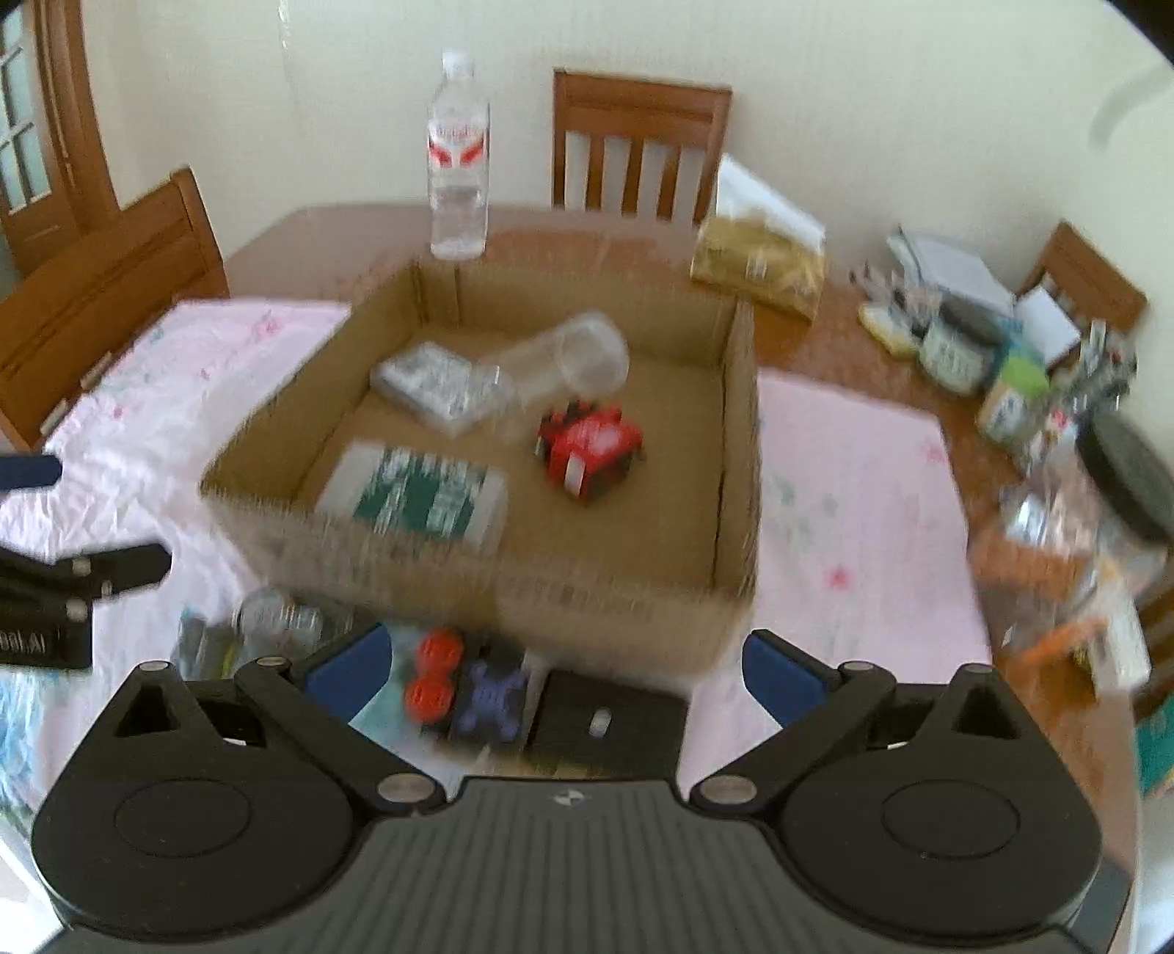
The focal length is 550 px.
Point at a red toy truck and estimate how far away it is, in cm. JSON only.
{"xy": [588, 448], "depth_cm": 27.6}
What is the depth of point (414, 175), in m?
1.176
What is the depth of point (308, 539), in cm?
21.8
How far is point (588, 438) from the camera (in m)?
0.282
